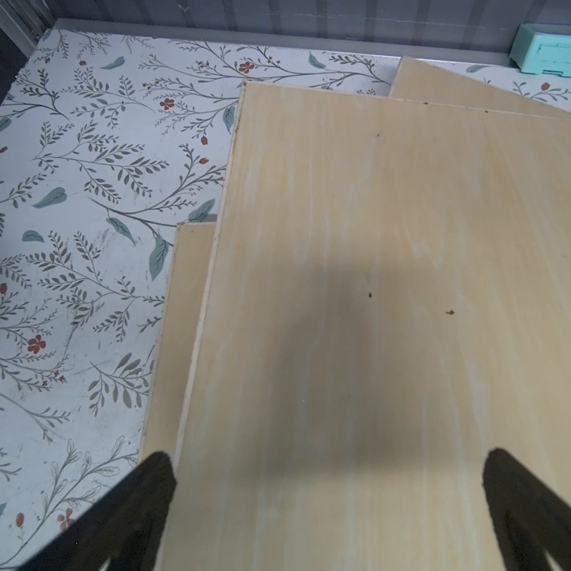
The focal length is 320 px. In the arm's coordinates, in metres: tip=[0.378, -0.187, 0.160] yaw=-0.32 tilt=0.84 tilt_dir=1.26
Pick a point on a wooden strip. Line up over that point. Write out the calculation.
Wooden strip: at (457, 308)
Going straight down, the gripper lands at: (327, 450)
Gap right in the image ≈ 0.074 m
Gap up in the image ≈ 0.067 m
Image right, in the arm's axes = (cos(yaw), sin(yaw)) = (cos(-0.32), sin(-0.32)) = (0.949, -0.315)
Image up, in the arm's axes = (-sin(yaw), cos(yaw)) = (0.315, 0.949)
Move = gap right · image right + gap up · image up = 0.074 · (0.949, -0.315) + 0.067 · (0.315, 0.949) = (0.091, 0.040) m
New position = tip + move = (0.378, -0.187) + (0.091, 0.040) = (0.469, -0.147) m
Length of the move = √(0.091² + 0.040²) = 0.099 m
Lined up before moving (within 0.02 m)? 0.099 ≥ 0.02, so no
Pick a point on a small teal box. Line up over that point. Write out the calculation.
Small teal box: at (552, 48)
Going straight down, the gripper lands at: (327, 450)
Gap right in the image ≈ 0.217 m
Gap up in the image ≈ 0.320 m
Image right, in the arm's axes = (cos(yaw), sin(yaw)) = (cos(-0.32), sin(-0.32)) = (0.949, -0.315)
Image up, in the arm's axes = (-sin(yaw), cos(yaw)) = (0.315, 0.949)
Move = gap right · image right + gap up · image up = 0.217 · (0.949, -0.315) + 0.320 · (0.315, 0.949) = (0.307, 0.235) m
New position = tip + move = (0.378, -0.187) + (0.307, 0.235) = (0.685, 0.048) m
Length of the move = √(0.307² + 0.235²) = 0.387 m
Lined up before moving (within 0.02 m)? 0.387 ≥ 0.02, so no
